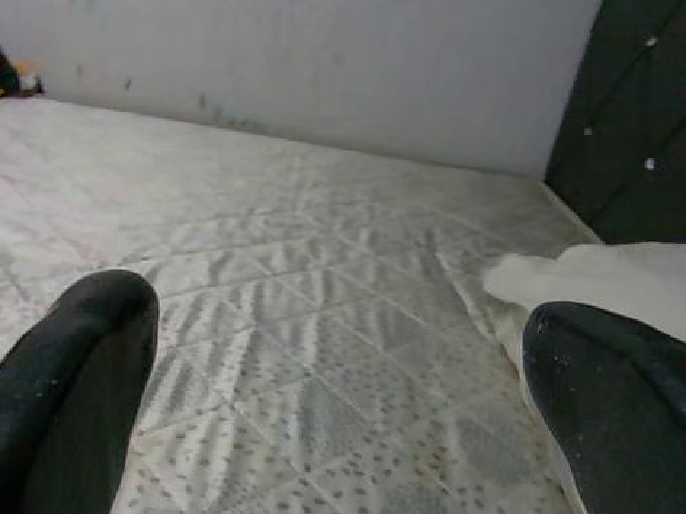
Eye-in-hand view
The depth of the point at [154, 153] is 115.8 cm.
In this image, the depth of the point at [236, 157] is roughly 122.0 cm.
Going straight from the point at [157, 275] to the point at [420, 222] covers 50.5 cm.
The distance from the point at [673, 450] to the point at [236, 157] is 120.3 cm.
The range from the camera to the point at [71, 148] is 110.1 cm.
